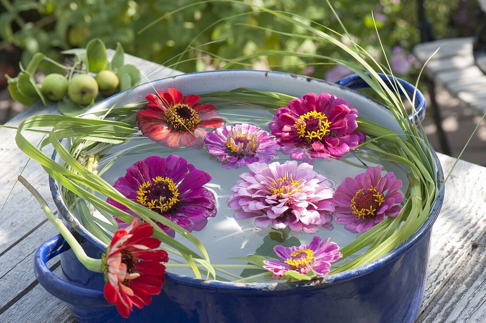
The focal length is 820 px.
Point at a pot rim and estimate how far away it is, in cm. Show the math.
Location: (270, 285)
Edge pixels: (54, 200), (430, 227)
Apparent size = √((430 − 54)² + (227 − 200)²) = 377 px
Actual size ≈ 30.3 cm
Distance from the camera = focal length × actual size / apparent size = 820 × 30.3 / 377 = 65.9 cm
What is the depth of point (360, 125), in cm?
88.0
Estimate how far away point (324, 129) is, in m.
0.869
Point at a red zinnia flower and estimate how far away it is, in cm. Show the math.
Location: (134, 268)
Edge pixels: (126, 316), (140, 223)
Apparent size = √((140 − 126)² + (316 − 223)²) = 94 px
Actual size ≈ 7.4 cm
Distance from the camera = focal length × actual size / apparent size = 820 × 7.4 / 94 = 64.6 cm
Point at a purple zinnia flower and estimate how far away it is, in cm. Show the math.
Location: (168, 191)
Edge pixels: (120, 177), (216, 209)
Apparent size = √((216 − 120)² + (209 − 177)²) = 101 px
Actual size ≈ 9.7 cm
Distance from the camera = focal length × actual size / apparent size = 820 × 9.7 / 101 = 78.8 cm
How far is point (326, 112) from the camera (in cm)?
87.8
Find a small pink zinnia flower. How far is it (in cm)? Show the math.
Location: (283, 197)
Edge pixels: (232, 189), (332, 203)
Apparent size = √((332 − 232)² + (203 − 189)²) = 101 px
Actual size ≈ 9.6 cm
Distance from the camera = focal length × actual size / apparent size = 820 × 9.6 / 101 = 77.9 cm
